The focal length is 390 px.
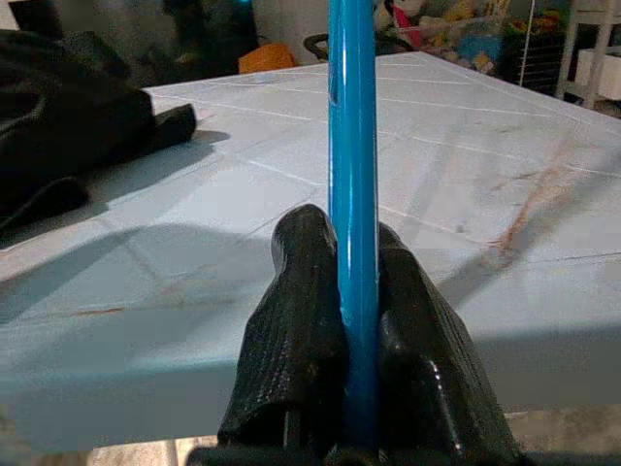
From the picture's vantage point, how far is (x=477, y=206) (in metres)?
0.23

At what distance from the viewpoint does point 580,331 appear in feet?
0.49

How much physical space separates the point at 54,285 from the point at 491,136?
343mm

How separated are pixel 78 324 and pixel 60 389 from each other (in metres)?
0.03

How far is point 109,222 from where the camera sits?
248 mm

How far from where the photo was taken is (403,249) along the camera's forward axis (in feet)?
0.26

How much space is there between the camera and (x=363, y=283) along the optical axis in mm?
64

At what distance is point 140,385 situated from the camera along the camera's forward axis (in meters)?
0.14

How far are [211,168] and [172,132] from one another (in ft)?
0.29

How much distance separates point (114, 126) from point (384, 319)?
32.7 cm

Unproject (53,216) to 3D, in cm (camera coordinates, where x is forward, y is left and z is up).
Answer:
(26.3, 17.1, 0.8)

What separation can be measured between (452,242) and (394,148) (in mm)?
164

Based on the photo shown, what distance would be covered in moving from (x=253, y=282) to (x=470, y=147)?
238mm

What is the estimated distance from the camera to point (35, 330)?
0.538 feet

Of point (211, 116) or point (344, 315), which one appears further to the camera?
point (211, 116)

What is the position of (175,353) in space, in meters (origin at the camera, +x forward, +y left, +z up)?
(0.146, 0.050, -0.046)

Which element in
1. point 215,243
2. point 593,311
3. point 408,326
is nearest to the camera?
point 408,326

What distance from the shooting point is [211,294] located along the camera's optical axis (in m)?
0.17

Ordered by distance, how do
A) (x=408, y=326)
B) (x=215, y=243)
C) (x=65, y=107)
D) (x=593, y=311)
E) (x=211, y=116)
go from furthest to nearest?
(x=211, y=116) > (x=65, y=107) > (x=215, y=243) > (x=593, y=311) > (x=408, y=326)

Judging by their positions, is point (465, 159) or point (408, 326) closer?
point (408, 326)

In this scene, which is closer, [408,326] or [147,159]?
[408,326]

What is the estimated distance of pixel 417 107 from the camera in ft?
1.52

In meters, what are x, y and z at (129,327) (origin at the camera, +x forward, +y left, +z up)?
(0.161, 0.074, -0.040)
